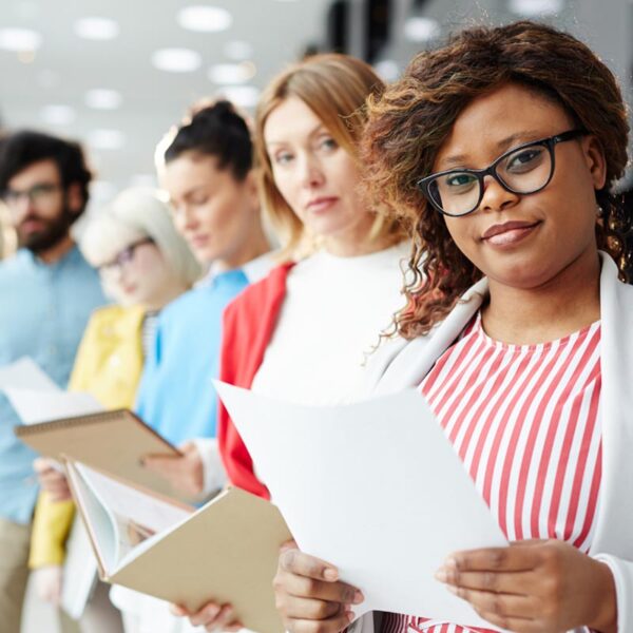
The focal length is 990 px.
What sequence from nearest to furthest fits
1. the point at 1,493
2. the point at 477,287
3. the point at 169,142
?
1. the point at 477,287
2. the point at 169,142
3. the point at 1,493

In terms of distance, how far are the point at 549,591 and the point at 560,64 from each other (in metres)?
0.58

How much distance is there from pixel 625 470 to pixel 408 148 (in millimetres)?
444

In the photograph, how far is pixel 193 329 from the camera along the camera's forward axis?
224 centimetres

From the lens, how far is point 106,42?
28.0 feet

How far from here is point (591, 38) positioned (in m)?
1.26

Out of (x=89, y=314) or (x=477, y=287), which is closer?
(x=477, y=287)

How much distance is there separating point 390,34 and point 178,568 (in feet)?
14.8

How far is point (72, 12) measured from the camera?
779cm

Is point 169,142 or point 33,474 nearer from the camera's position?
point 169,142

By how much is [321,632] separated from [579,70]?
0.69 meters

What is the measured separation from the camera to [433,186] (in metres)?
1.13

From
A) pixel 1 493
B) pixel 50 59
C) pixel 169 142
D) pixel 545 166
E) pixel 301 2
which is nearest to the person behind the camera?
pixel 545 166

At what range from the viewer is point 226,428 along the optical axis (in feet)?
6.22

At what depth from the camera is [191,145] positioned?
7.48 ft

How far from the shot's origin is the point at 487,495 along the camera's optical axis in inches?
42.3

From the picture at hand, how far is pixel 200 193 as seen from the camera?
2.28 metres

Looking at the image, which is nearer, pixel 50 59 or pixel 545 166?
pixel 545 166

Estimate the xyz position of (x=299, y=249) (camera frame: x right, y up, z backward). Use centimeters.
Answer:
(-3, 13, -197)

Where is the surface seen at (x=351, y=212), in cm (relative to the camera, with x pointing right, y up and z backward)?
(6, 18, -171)

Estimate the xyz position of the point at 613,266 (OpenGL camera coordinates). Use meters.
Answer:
(0.34, 0.06, -1.14)

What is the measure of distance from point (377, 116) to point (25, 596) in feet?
7.37

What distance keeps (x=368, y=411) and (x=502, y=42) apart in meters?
0.50
